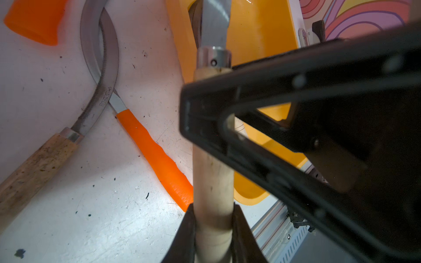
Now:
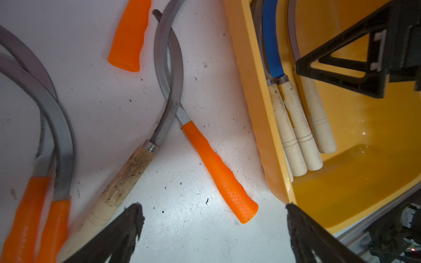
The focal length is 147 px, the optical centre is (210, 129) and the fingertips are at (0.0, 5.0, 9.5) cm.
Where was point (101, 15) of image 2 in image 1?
out of view
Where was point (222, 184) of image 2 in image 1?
[165, 176]
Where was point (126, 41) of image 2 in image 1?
[37, 5]
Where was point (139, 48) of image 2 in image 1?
[57, 18]
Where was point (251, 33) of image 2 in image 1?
[186, 21]
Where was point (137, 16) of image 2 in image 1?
out of view
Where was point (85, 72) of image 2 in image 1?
out of view
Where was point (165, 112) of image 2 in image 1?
[93, 98]
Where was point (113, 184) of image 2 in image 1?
[7, 184]
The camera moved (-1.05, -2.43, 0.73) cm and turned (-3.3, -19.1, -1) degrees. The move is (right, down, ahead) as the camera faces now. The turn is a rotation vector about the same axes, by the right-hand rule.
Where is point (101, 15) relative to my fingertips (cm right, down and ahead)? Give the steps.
Match in image 1: out of view, so can't triangulate
Depth by eye ≈ 17.4 cm
Right of the camera ≈ -12.9 cm
Down from the camera ≈ -12.6 cm
Offset = (right, down, depth) - fingertips = (-12.9, -12.6, 17.4) - (0.0, 5.0, 9.5) = (-12.9, -17.6, 7.9) cm
Between the fingers? no
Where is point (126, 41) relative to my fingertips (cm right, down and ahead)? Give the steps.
Match in image 1: (37, 5)
Lens distortion: small, but non-square pixels can throw off triangulation
Depth by eye ≈ 16.4 cm
Right of the camera ≈ -9.4 cm
Down from the camera ≈ -9.2 cm
Offset = (right, down, depth) - fingertips = (-9.4, -9.2, 16.4) - (0.0, 5.0, 9.5) = (-9.4, -14.2, 6.9) cm
Between the fingers? no
